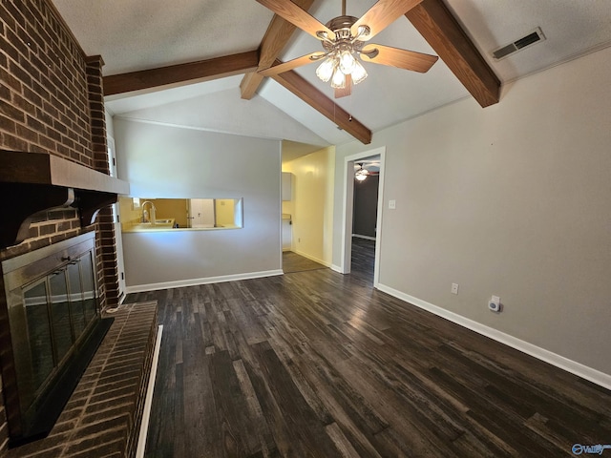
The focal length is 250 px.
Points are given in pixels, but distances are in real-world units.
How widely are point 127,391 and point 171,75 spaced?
2741 millimetres

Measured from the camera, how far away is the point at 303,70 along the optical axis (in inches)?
124

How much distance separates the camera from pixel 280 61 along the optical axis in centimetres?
302

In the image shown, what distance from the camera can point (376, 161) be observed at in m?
5.82

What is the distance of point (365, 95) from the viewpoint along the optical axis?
10.6ft

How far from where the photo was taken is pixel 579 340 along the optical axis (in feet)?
6.56

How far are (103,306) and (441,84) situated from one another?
3.92m

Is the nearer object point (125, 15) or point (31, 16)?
point (31, 16)

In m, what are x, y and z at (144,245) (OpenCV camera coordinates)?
(-2.33, 0.24, 3.64)

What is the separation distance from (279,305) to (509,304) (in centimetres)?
245

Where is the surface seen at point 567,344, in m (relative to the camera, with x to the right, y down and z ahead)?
(2.15, 0.95, 2.06)

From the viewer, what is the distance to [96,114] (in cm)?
212

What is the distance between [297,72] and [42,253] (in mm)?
3189

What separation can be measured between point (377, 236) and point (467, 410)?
2550mm

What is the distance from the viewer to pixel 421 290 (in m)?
3.26

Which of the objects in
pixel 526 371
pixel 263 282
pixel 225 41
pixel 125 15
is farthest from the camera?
pixel 263 282

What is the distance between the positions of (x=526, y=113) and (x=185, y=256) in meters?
4.43

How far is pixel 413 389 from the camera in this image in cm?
181

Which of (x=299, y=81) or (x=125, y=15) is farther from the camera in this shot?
(x=299, y=81)

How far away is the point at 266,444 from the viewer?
1.40 m

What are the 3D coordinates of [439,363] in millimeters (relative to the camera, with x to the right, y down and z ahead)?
(1133, 1133, 2119)

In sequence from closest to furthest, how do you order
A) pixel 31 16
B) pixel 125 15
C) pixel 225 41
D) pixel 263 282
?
pixel 31 16, pixel 125 15, pixel 225 41, pixel 263 282

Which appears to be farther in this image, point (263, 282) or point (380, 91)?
point (263, 282)
